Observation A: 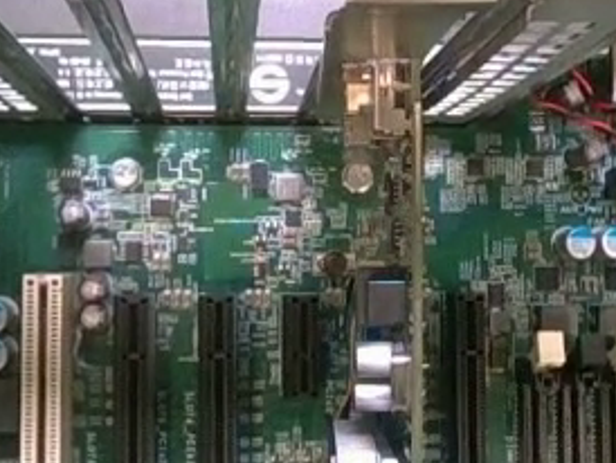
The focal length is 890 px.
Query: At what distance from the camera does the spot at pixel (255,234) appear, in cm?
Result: 22.6 centimetres
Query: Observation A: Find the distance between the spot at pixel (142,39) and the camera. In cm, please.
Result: 15.1 centimetres
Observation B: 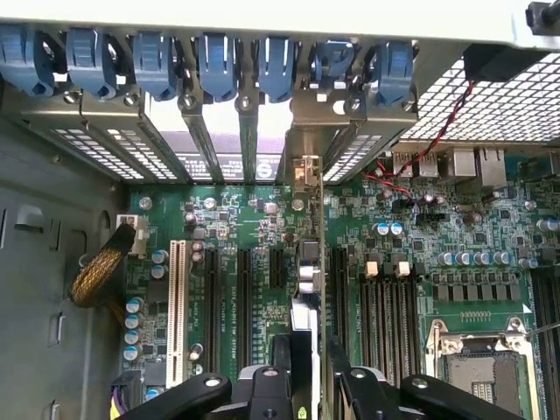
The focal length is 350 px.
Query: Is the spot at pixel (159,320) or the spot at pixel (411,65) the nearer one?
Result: The spot at pixel (411,65)
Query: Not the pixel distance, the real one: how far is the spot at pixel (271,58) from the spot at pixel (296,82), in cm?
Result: 1.6 centimetres
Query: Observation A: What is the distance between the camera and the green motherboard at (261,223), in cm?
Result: 22.6 centimetres
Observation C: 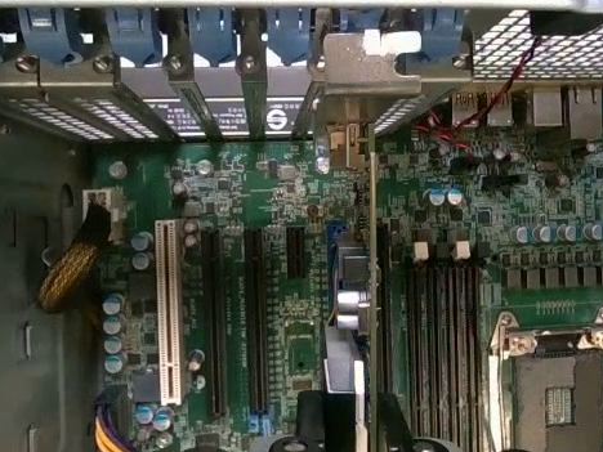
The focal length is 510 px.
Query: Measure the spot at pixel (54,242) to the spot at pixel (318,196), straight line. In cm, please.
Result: 12.3 centimetres
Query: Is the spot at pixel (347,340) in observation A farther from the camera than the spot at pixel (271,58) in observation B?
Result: Yep
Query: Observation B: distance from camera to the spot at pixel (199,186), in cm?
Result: 23.3 centimetres
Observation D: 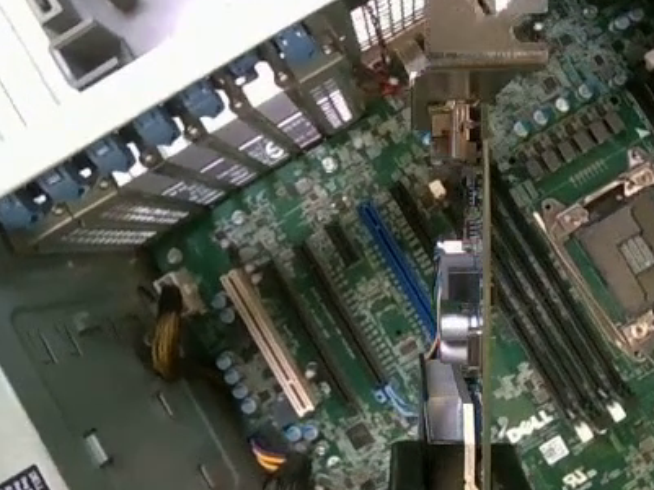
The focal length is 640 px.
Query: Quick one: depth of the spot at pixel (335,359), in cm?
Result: 35.8 centimetres
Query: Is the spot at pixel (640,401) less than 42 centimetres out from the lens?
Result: Yep
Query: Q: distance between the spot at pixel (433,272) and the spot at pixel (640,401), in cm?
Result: 13.2 centimetres
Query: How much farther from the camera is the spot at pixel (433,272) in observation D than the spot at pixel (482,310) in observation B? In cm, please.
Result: 11.7 centimetres
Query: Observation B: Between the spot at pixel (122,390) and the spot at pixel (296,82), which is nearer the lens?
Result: The spot at pixel (296,82)
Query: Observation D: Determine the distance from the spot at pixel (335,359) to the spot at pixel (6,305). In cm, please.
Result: 16.9 centimetres
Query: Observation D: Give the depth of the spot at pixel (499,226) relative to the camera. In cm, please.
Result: 34.2 centimetres
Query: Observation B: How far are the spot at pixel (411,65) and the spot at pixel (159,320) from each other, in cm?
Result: 19.5 centimetres
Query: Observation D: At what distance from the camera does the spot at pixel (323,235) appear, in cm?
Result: 36.1 centimetres
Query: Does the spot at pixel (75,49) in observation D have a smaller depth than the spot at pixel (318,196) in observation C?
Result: Nope
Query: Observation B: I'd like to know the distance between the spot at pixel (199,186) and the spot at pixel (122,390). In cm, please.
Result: 12.8 centimetres
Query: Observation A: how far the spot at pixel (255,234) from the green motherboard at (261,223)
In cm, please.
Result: 0.3 centimetres
